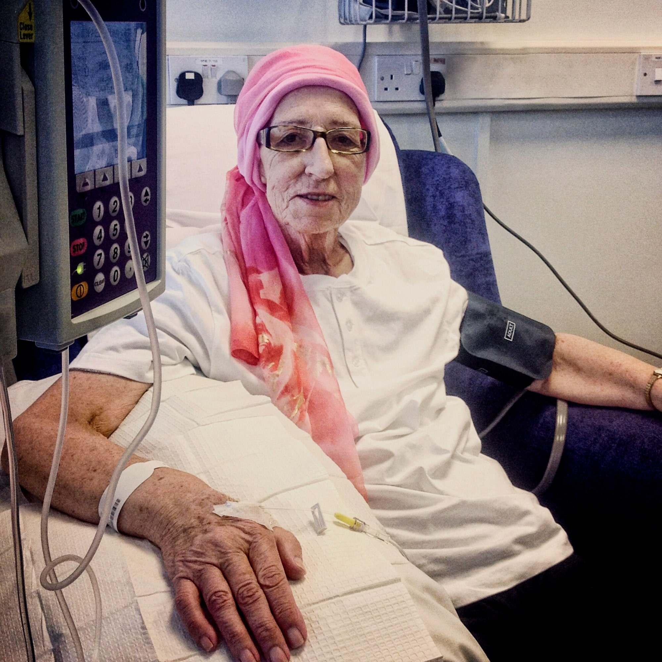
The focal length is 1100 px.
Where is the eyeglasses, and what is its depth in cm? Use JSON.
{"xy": [309, 137], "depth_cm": 129.6}
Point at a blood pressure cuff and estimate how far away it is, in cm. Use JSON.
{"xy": [504, 343], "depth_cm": 139.2}
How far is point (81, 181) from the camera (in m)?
0.817
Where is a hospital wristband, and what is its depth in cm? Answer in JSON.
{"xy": [127, 487], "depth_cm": 99.7}
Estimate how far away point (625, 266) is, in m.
1.936
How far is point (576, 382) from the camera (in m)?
1.398
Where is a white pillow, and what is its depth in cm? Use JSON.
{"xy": [219, 154], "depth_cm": 151.8}
